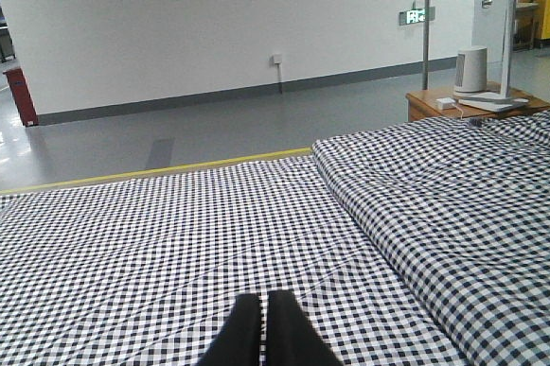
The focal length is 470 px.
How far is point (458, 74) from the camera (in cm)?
196.4
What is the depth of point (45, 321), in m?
0.888
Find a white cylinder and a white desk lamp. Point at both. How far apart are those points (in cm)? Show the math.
White cylinder: pixel (470, 70), depth: about 191.6 cm
White desk lamp: pixel (492, 101), depth: about 179.1 cm
Gap across the image: about 15.7 cm
Depth gap = 191.6 - 179.1 = 12.5 cm
Straight-line distance = sqrt(gap across the image^2 + depth gap^2) = sqrt(15.7^2 + 12.5^2) = 20.1 cm
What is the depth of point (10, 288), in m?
1.015
